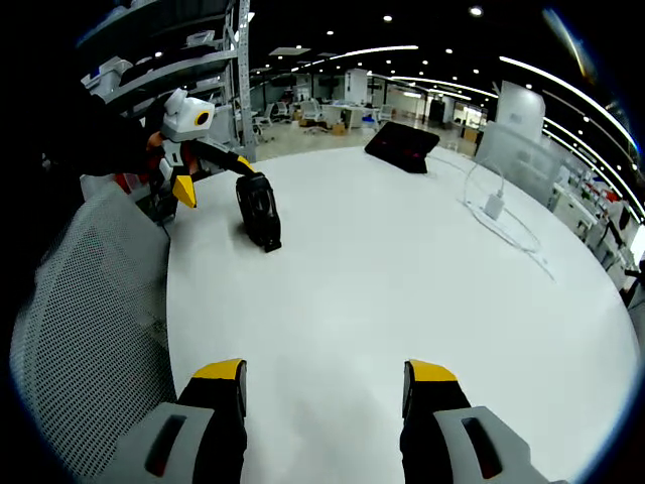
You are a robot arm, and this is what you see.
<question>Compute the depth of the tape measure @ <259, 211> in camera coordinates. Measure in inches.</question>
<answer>about 10.9 inches</answer>
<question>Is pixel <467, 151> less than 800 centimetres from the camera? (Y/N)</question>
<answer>Y</answer>
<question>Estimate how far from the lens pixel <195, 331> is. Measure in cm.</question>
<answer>about 19.0 centimetres</answer>
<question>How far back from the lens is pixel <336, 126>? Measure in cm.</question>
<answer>about 338.4 centimetres</answer>
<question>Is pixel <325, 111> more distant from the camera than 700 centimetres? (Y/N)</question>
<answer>N</answer>
